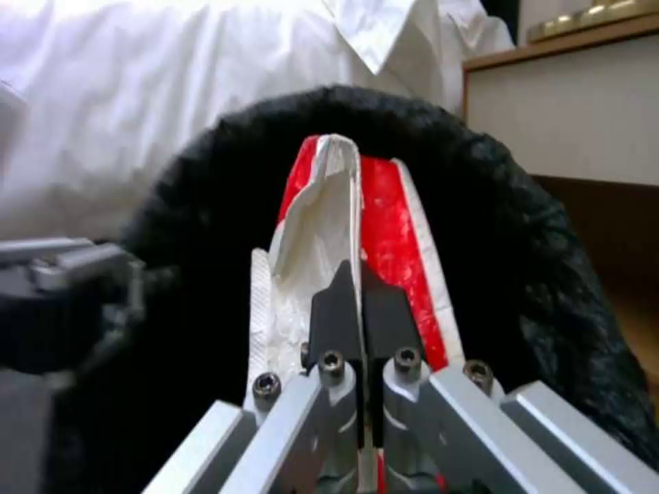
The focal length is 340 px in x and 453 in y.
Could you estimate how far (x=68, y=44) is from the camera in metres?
0.406

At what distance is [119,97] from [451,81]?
0.632 m

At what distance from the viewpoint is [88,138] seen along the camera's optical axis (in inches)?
16.20

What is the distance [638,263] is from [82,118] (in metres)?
1.015

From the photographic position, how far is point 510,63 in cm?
58.3

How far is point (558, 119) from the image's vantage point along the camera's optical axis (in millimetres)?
533

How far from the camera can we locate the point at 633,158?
461mm

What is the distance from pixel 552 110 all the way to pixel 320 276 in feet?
1.878

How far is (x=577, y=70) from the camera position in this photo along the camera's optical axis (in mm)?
497

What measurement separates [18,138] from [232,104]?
0.805ft

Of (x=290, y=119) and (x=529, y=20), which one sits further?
(x=529, y=20)

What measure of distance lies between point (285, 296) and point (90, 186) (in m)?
0.410

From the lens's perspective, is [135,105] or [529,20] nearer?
[135,105]

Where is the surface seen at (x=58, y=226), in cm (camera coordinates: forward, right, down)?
(42.8, -34.5, -1.6)

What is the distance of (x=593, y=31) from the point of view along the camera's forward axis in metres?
0.473

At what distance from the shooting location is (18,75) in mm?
380

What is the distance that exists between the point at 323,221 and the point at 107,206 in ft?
1.394

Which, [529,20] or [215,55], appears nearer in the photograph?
[215,55]

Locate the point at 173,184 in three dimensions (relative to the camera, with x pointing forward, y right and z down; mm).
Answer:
(172, -79, -22)

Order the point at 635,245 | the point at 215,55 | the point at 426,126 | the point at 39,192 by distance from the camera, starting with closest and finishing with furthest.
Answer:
the point at 426,126 → the point at 39,192 → the point at 215,55 → the point at 635,245

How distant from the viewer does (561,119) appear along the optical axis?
20.81 inches

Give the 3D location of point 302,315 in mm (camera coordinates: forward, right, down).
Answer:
(122, -10, 20)

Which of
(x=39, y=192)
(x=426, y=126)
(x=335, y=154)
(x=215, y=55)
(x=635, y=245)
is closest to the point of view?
(x=335, y=154)
